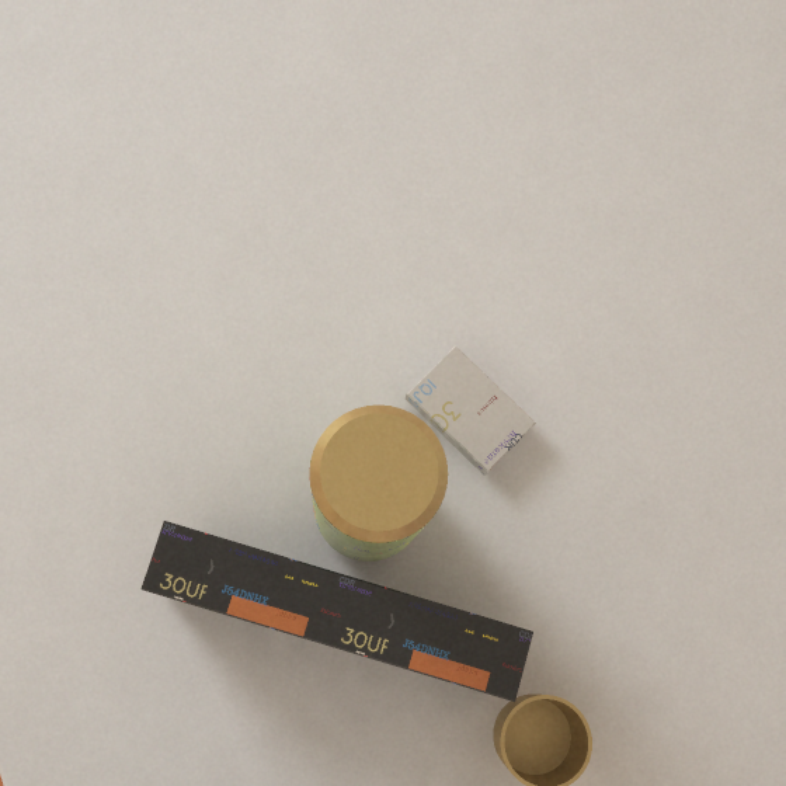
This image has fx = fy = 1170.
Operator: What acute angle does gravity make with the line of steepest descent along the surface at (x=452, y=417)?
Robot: 90 degrees
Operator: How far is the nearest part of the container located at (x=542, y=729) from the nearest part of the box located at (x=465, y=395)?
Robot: 4 inches
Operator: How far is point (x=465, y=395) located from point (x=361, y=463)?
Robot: 6 inches
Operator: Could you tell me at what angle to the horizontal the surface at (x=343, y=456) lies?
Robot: 0 degrees
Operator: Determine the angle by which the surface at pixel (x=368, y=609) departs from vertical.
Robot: 90 degrees
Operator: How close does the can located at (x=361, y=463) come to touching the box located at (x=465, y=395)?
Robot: 1 inch
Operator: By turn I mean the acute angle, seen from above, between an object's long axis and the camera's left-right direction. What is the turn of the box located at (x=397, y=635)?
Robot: 16 degrees
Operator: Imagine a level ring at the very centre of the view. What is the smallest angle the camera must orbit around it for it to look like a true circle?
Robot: 12 degrees
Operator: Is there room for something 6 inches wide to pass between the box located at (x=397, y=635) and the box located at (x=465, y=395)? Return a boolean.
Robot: false
